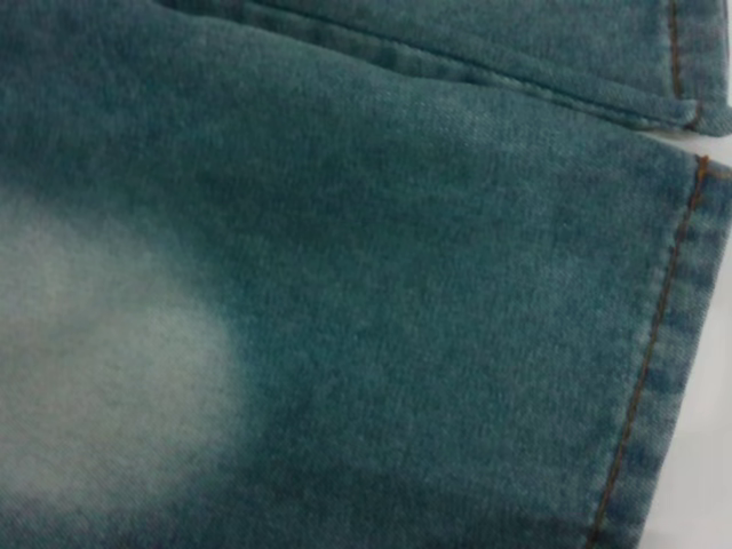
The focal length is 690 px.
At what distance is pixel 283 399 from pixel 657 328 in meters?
0.118

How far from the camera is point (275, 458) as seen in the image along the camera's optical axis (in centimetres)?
21.0

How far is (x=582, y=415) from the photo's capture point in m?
0.212

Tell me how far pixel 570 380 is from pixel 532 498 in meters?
0.037

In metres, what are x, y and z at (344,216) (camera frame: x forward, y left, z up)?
(0.222, 0.009, 0.019)

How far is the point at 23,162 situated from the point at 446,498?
170mm

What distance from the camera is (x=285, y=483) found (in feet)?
0.689

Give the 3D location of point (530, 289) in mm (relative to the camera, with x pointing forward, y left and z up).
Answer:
(218, -49, -4)

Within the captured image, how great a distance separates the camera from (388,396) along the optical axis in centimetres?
21.3

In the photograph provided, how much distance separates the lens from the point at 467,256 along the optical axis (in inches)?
8.70

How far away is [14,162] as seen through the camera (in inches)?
8.88

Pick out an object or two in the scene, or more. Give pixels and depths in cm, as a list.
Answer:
- leg hem (663, 376): 21.4 cm

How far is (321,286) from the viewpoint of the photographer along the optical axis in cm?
21.9

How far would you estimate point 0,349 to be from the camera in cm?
21.8

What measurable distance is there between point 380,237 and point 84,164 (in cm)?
9.8
